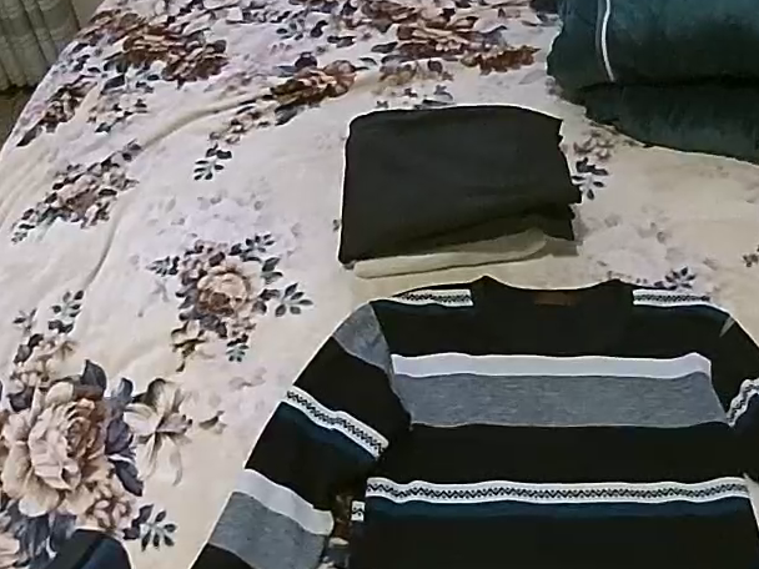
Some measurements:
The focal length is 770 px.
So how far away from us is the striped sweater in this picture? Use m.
0.651
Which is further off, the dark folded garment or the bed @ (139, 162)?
bed
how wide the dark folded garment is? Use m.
0.273
